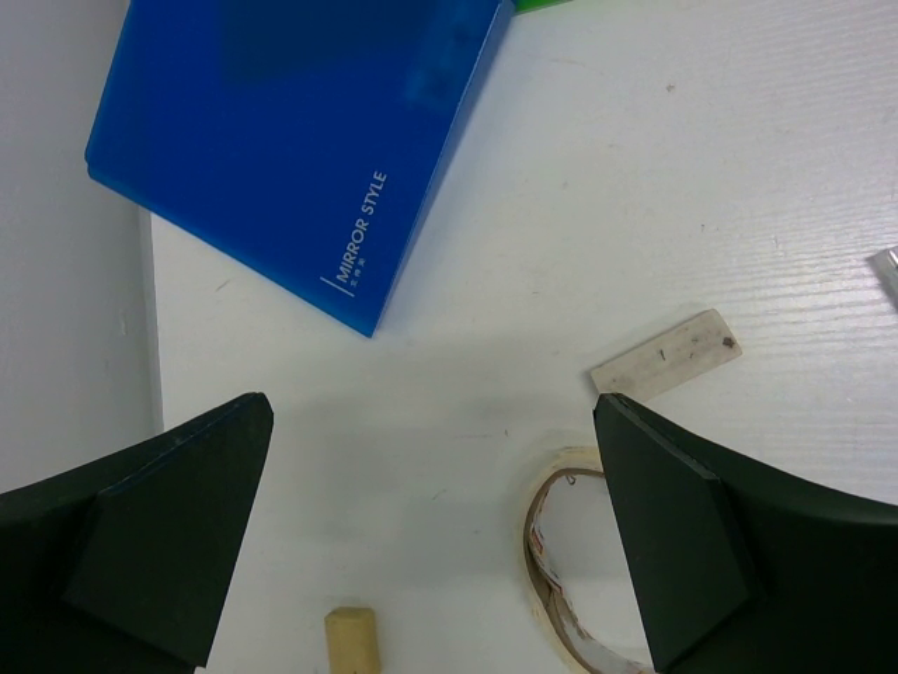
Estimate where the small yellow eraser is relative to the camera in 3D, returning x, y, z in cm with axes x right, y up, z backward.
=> (-4.8, -13.5, -25.8)
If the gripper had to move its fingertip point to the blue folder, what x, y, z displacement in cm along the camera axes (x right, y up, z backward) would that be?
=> (-7.6, 12.3, -12.2)
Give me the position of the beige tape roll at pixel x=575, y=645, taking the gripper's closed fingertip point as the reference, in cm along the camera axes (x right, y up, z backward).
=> (5.9, -11.2, -8.3)
